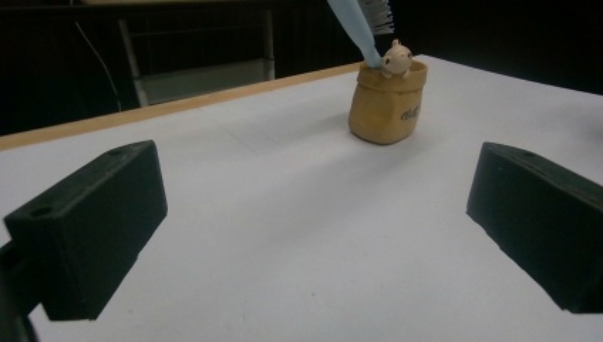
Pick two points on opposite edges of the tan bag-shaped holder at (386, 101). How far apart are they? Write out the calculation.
Real size ≈ 7.3 cm
Edges: (354, 92), (419, 107)
Size in the image = √((419 - 354)² + (107 - 92)²) = 67 px
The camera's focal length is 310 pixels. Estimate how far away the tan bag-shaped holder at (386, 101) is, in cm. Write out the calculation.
Distance = focal length · real size / size in the image = 310 · 7.3 / 67 = 33.8 cm
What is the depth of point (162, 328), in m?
0.167
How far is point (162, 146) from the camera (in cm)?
33.7
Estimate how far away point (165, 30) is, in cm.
152.5
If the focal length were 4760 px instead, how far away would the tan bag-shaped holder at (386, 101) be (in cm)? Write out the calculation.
Distance = focal length · real size / size in the image = 4760 · 7.3 / 67 = 518.6 cm
